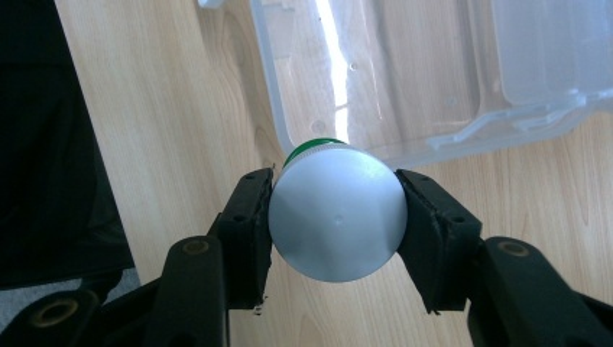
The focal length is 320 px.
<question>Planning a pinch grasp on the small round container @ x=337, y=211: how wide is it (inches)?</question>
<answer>1.5 in</answer>
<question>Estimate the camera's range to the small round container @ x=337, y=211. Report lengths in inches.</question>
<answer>3.2 in</answer>
